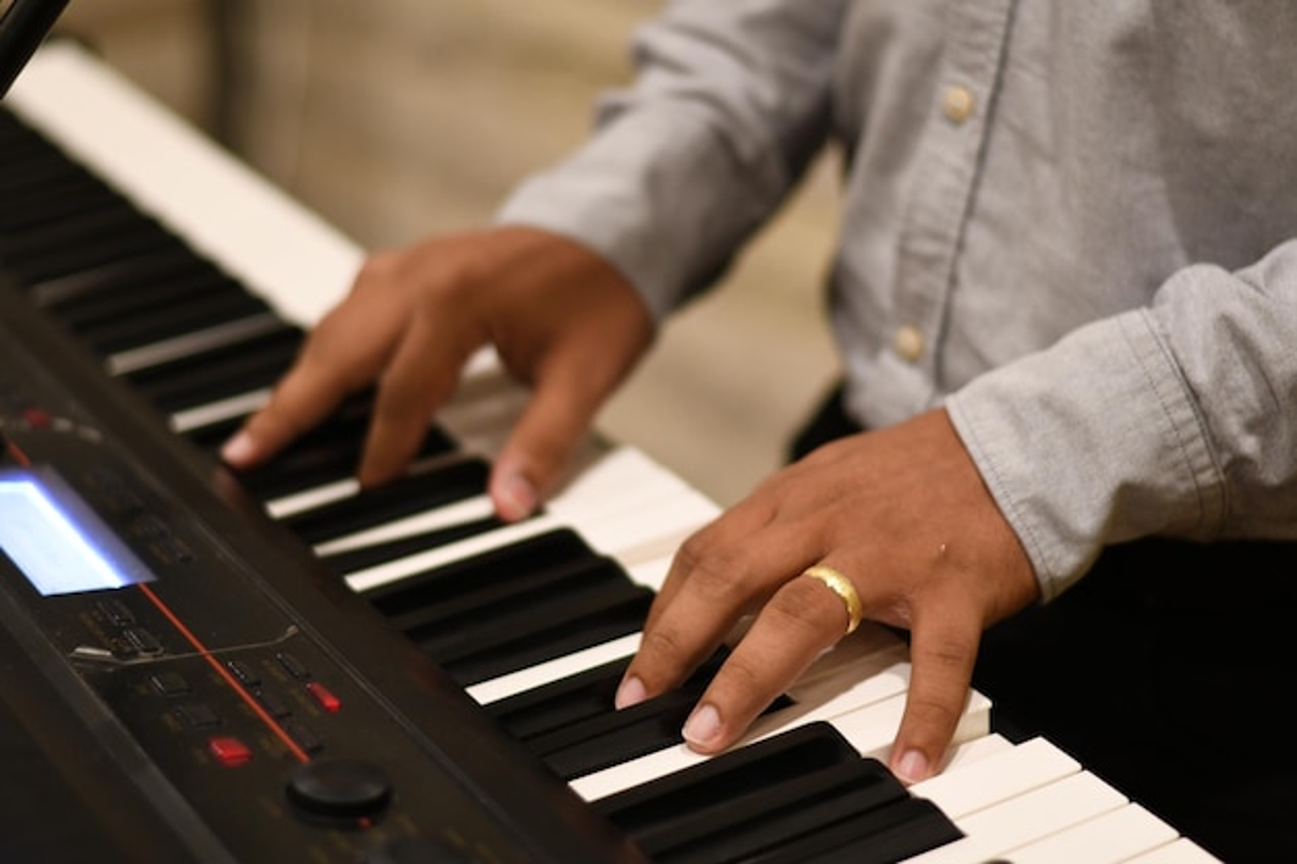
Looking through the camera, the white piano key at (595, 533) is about 96.6cm away.
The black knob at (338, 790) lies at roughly 77.6cm from the camera.
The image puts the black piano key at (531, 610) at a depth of 91.3cm.
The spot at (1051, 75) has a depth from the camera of 93.9cm.
